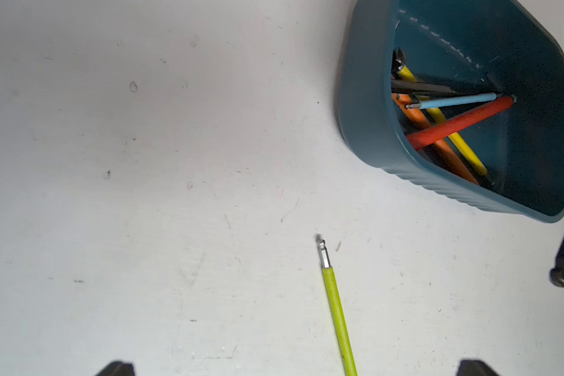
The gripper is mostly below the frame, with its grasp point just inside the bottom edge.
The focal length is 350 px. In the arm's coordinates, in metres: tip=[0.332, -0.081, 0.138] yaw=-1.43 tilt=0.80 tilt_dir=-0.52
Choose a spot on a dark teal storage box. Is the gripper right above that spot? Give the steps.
Dark teal storage box: at (362, 98)
Where the gripper would land: (179, 295)
Gap right in the picture ≈ 0.103 m
Gap up in the picture ≈ 0.116 m
Picture right, in the arm's axes = (cos(yaw), sin(yaw)) = (cos(-1.43), sin(-1.43)) = (0.140, -0.990)
Picture up, in the arm's axes = (-sin(yaw), cos(yaw)) = (0.990, 0.140)
Move = gap right × picture right + gap up × picture up = 0.103 × (0.140, -0.990) + 0.116 × (0.990, 0.140) = (0.129, -0.086) m
New position = tip + move = (0.332, -0.081) + (0.129, -0.086) = (0.461, -0.167) m
Length of the move = √(0.129² + (-0.086)²) = 0.155 m
Lined up (within 0.02 m)? 0.155 ≥ 0.02, so no
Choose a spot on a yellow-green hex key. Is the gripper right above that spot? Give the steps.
Yellow-green hex key: at (343, 345)
Where the gripper would land: (179, 295)
Gap right in the picture ≈ 0.116 m
Gap up in the picture ≈ -0.044 m
Picture right, in the arm's axes = (cos(yaw), sin(yaw)) = (cos(-1.43), sin(-1.43)) = (0.140, -0.990)
Picture up, in the arm's axes = (-sin(yaw), cos(yaw)) = (0.990, 0.140)
Move = gap right × picture right + gap up × picture up = 0.116 × (0.140, -0.990) + (-0.044) × (0.990, 0.140) = (-0.027, -0.121) m
New position = tip + move = (0.332, -0.081) + (-0.027, -0.121) = (0.305, -0.202) m
Length of the move = √((-0.027)² + (-0.121)²) = 0.124 m
Lined up (within 0.02 m)? 0.124 ≥ 0.02, so no
